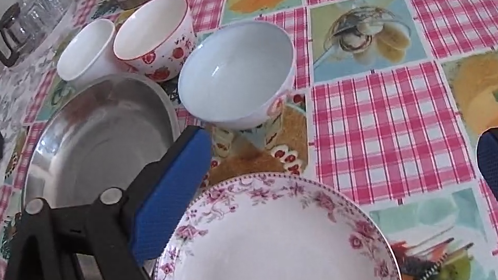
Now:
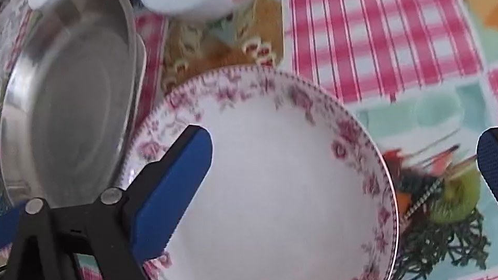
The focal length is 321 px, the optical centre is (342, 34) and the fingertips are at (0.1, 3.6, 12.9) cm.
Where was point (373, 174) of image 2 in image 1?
[383, 261]
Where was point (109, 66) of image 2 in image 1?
[144, 151]
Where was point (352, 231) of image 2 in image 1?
out of view
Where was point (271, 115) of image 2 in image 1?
[299, 213]
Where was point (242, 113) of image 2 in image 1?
[273, 209]
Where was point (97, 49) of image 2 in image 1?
[131, 134]
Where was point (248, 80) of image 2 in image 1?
[280, 184]
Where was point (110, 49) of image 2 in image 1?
[144, 136]
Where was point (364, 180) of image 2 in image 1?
[376, 266]
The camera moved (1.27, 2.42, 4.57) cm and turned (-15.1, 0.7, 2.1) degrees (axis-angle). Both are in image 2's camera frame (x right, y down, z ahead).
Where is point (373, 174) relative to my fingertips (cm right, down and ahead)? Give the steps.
Same point in image 1: (383, 261)
Lens distortion: too large to triangulate
Estimated depth ≈ 15.2 cm
Right of the camera ≈ 1.6 cm
Down from the camera ≈ 7.2 cm
Offset = (right, down, depth) - fingertips = (1.6, 7.2, 15.2) - (0.1, 3.6, 12.9) = (1.5, 3.6, 2.3) cm
Between the fingers? no
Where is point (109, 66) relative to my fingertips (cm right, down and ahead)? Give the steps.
Same point in image 1: (144, 151)
Lens distortion: too large to triangulate
Estimated depth ≈ 21.7 cm
Right of the camera ≈ -19.6 cm
Down from the camera ≈ 2.7 cm
Offset = (right, down, depth) - fingertips = (-19.6, 2.7, 21.7) - (0.1, 3.6, 12.9) = (-19.7, -0.9, 8.8) cm
Between the fingers? no
